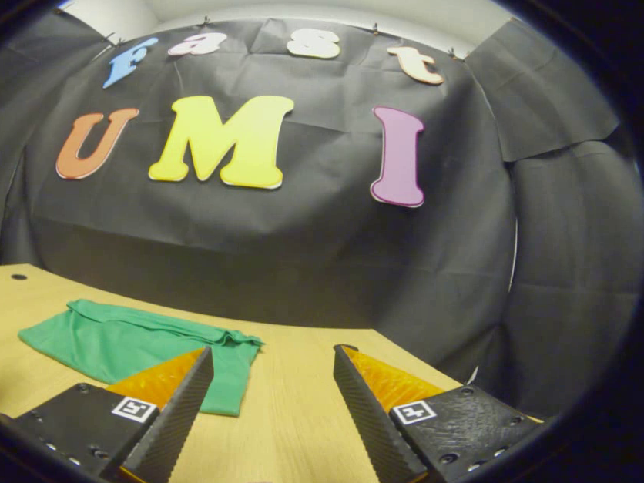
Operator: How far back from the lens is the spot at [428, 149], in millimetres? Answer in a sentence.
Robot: Seen from the camera, the spot at [428, 149] lies at a depth of 617 millimetres.
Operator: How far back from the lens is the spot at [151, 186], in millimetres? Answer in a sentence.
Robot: Seen from the camera, the spot at [151, 186] lies at a depth of 480 millimetres.
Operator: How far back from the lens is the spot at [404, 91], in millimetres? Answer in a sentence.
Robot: Seen from the camera, the spot at [404, 91] lies at a depth of 655 millimetres.
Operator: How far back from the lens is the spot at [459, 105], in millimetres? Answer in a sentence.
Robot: Seen from the camera, the spot at [459, 105] lies at a depth of 662 millimetres.
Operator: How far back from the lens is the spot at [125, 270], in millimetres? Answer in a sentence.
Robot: Seen from the camera, the spot at [125, 270] lies at a depth of 456 millimetres.
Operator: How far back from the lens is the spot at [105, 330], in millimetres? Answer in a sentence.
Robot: Seen from the camera, the spot at [105, 330] lies at a depth of 268 millimetres.
